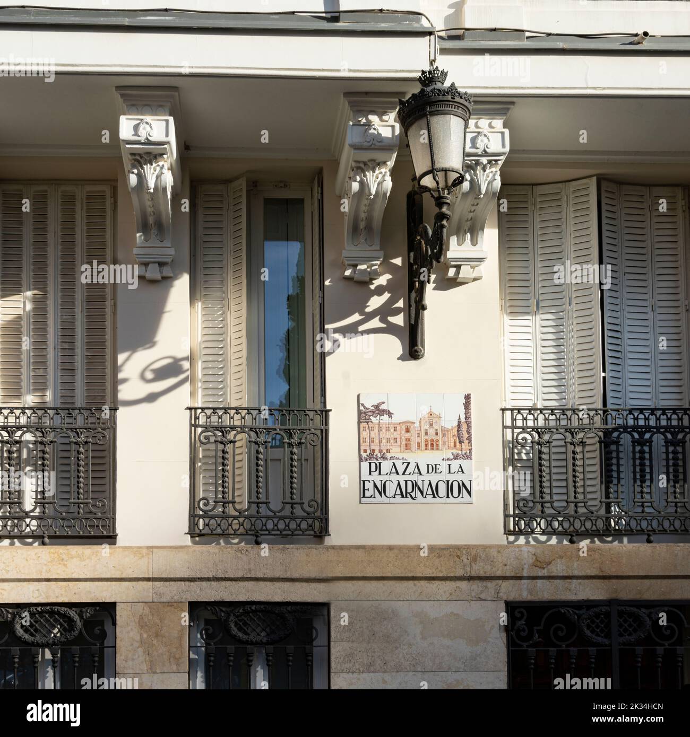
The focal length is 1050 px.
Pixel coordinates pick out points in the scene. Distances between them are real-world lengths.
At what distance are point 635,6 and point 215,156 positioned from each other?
345cm

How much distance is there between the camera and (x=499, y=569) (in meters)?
7.72

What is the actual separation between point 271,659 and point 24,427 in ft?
8.21

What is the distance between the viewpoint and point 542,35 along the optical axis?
7789 mm

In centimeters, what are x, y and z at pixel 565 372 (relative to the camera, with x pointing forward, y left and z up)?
(861, -180, -3)

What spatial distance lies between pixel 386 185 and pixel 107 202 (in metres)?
2.46

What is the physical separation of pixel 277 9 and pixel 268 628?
4517 mm

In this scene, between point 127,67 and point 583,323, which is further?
point 583,323

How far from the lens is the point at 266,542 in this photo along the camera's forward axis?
8.05m

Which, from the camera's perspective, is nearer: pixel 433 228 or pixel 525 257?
pixel 433 228

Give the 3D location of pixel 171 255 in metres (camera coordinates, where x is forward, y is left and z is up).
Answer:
(8.08, 1.33, 0.87)

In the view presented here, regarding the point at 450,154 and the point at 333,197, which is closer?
the point at 450,154

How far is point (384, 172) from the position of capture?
7.72 meters

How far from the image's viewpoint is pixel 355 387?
8.08 m

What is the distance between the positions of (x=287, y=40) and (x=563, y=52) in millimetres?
1986

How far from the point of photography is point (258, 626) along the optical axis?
7.81 m

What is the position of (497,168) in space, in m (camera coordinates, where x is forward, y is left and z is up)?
(7.82, -1.13, 1.49)

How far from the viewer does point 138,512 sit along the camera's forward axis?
25.8 feet

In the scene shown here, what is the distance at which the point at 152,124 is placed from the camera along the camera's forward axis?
7.48 meters

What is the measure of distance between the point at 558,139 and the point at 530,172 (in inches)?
16.1

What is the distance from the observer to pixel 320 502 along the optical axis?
26.1ft
